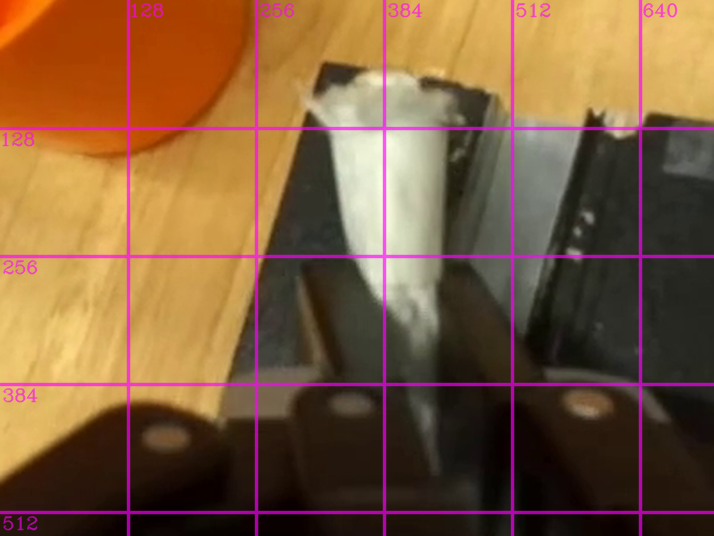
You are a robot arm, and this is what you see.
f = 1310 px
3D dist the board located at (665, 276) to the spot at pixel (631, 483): 6.6 centimeters
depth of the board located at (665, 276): 17.8 centimeters
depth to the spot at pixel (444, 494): 11.0 centimeters
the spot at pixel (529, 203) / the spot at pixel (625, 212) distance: 1.3 centimeters
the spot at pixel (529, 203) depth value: 18.6 centimeters
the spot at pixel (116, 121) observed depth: 23.7 centimeters
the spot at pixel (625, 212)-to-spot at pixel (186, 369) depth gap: 7.9 centimeters
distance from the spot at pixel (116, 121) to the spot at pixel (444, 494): 14.5 centimeters
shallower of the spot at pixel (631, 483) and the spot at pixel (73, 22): the spot at pixel (631, 483)
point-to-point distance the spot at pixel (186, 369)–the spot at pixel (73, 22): 9.0 centimeters
